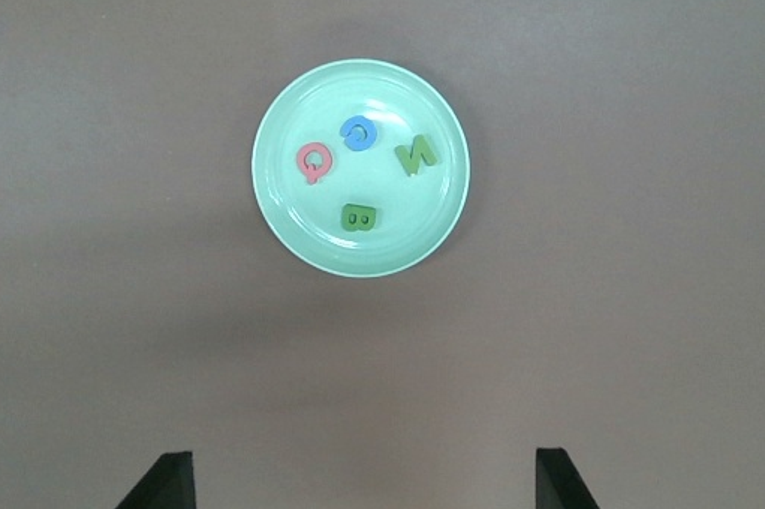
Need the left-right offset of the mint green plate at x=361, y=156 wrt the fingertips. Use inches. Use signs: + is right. -1.0
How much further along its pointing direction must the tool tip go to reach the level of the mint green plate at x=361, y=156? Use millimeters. 395
